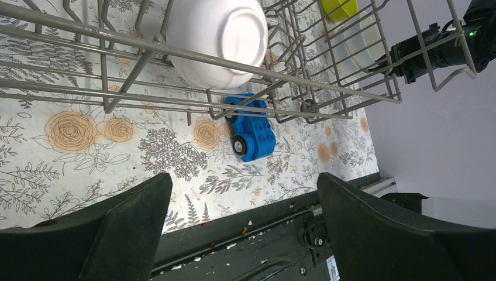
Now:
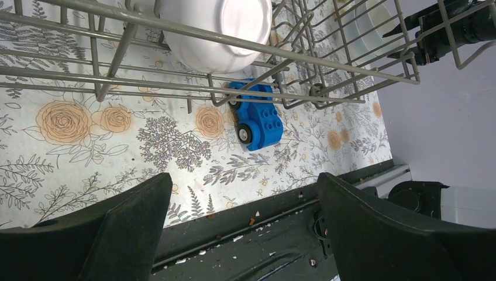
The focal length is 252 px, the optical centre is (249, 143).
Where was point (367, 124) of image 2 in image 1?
[355, 139]
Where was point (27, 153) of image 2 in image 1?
[35, 160]
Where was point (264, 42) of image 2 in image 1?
[260, 62]
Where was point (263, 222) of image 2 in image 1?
[255, 230]
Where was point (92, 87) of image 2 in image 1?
[99, 100]
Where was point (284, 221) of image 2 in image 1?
[275, 230]
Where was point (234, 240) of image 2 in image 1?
[227, 247]
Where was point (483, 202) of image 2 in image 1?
[459, 213]
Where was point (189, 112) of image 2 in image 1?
[188, 124]
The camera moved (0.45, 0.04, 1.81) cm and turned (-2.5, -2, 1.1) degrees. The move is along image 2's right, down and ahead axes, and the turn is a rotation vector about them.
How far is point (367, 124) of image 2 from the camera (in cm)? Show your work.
Match in image 1: (355, 139)
Lens distortion: small
Without the rotation = (355, 139) rotated by (2.5, 2, -1.1) degrees = (366, 126)
Parallax in y = 126 - 124 = 2 px, too small to triangulate
Depth ≈ 56.3 cm
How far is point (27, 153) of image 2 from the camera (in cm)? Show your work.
Match in image 1: (35, 160)
Lens distortion: small
Without the rotation = (35, 160) rotated by (2.5, 2, -1.1) degrees = (50, 153)
Parallax in x = 50 - 27 = 23 px
Pixels from centre = 50 - 249 = -199 px
Depth = (focal length * move right - pixels from centre * move ahead) / parallax = (252 * 0.45 - (-199) * 1.81) / 23 = (113.4 - (-360.19)) / 23 = 473.59 / 23 = 20.6 cm
